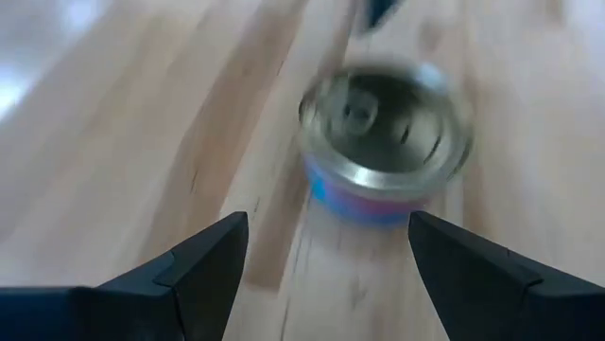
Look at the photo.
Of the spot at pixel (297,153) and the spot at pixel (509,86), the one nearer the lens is the spot at pixel (297,153).
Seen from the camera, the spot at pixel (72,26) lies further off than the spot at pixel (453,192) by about 83 mm.
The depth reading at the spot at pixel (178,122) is 208 mm.
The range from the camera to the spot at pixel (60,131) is 204 mm.
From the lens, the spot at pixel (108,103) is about 217 mm away.
